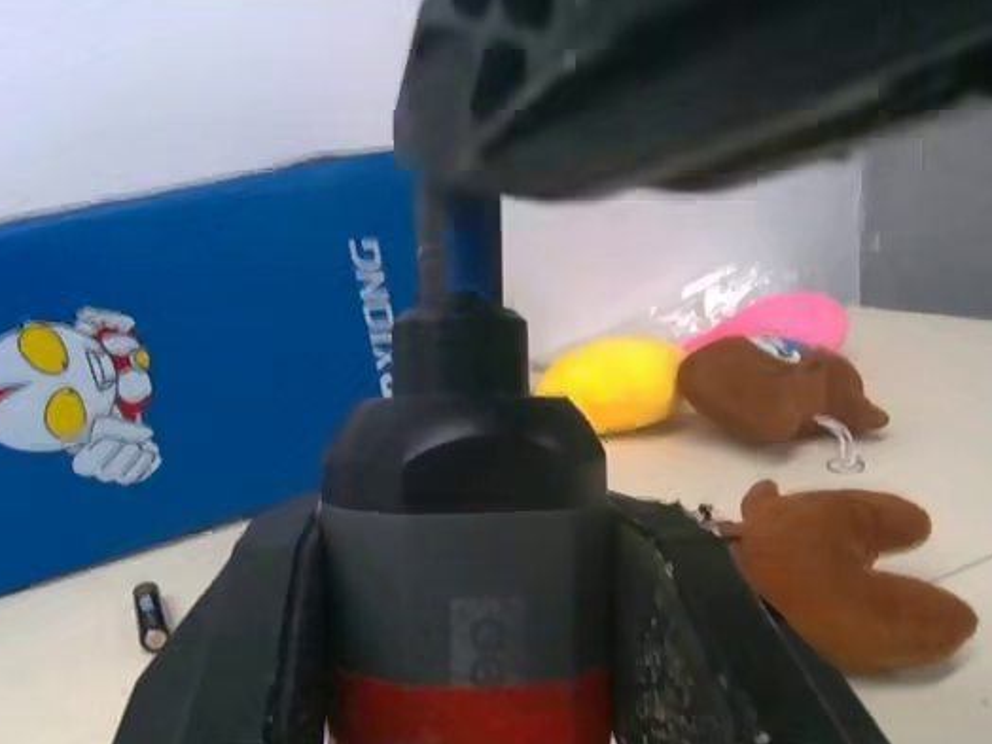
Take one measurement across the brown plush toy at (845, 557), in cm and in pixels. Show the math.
Actual size ≈ 8.5 cm
Opposite edges: (769, 481), (946, 657)
Size in pixels = sqrt((946 - 769)^2 + (657 - 481)^2) = 250 px
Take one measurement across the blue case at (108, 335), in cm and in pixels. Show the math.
Actual size ≈ 18.8 cm
Opposite edges: (81, 211), (154, 544)
Size in pixels = sqrt((154 - 81)^2 + (544 - 211)^2) = 341 px
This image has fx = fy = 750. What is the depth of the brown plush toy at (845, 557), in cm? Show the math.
Distance from the camera = focal length * actual size / size in pixels = 750 * 8.5 / 250 = 25.5 cm
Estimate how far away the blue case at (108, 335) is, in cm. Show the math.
Distance from the camera = focal length * actual size / size in pixels = 750 * 18.8 / 341 = 41.3 cm
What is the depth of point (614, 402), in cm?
45.6
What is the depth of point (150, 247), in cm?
40.1
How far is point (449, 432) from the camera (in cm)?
8.0
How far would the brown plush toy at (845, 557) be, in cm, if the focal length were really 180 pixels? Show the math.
Distance from the camera = focal length * actual size / size in pixels = 180 * 8.5 / 250 = 6.1 cm
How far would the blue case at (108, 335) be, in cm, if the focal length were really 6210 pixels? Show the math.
Distance from the camera = focal length * actual size / size in pixels = 6210 * 18.8 / 341 = 342.4 cm
